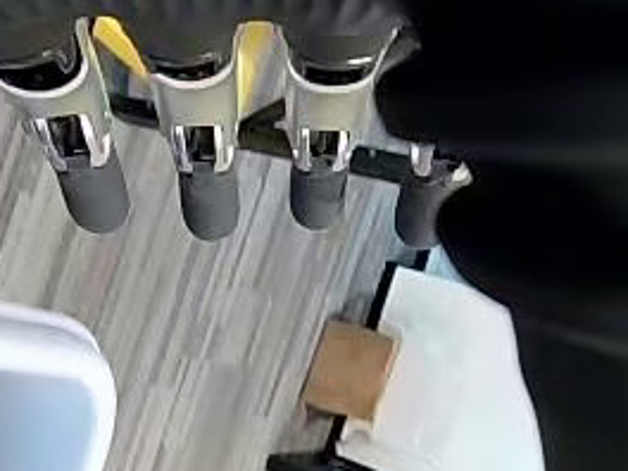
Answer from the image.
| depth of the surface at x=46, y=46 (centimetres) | 11.4 |
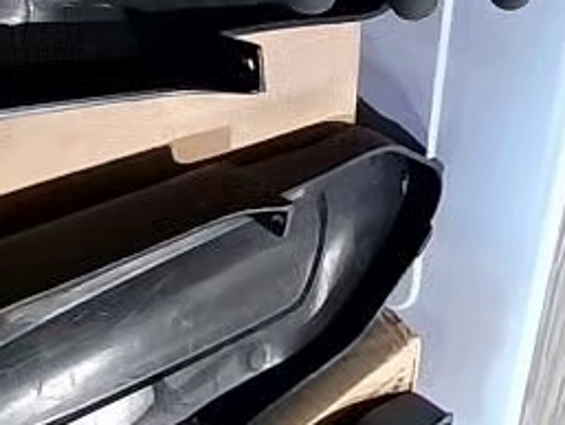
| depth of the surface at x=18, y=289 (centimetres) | 26.7 |
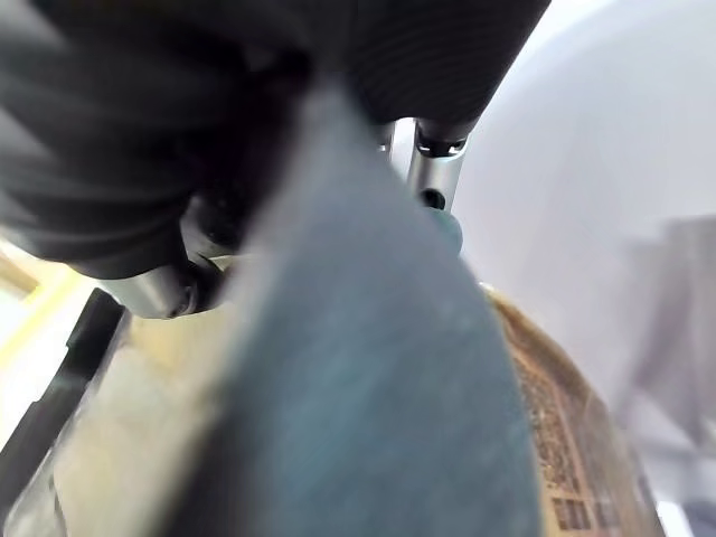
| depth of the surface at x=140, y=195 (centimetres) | 6.3 |
